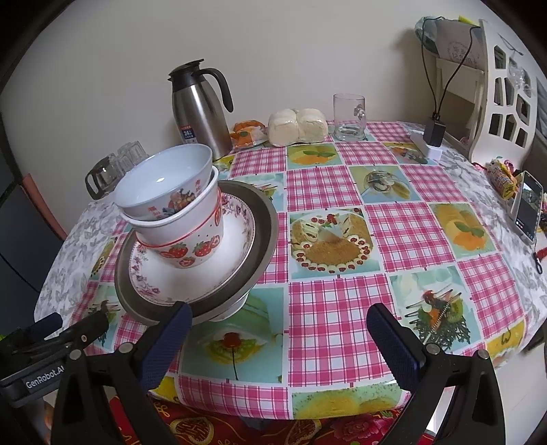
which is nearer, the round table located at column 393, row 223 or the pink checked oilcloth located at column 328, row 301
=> The pink checked oilcloth.
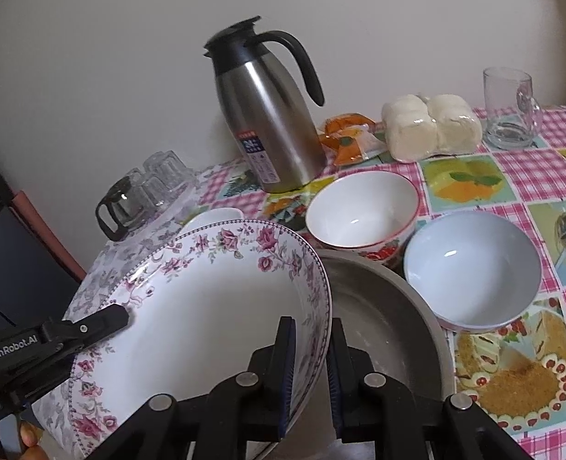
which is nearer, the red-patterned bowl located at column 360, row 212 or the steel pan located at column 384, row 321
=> The steel pan.
